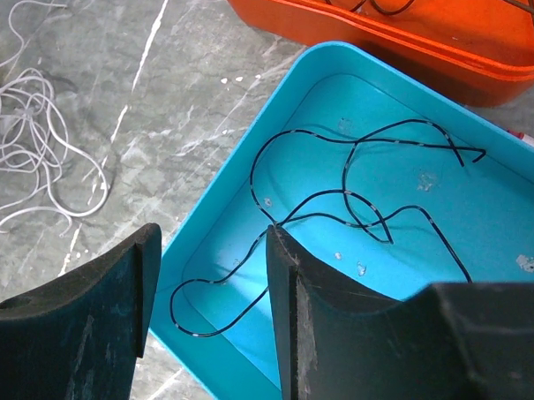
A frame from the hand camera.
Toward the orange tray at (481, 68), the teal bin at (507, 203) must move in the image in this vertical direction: up.
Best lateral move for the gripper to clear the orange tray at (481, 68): left.
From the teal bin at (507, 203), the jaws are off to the left as seen in the photo.
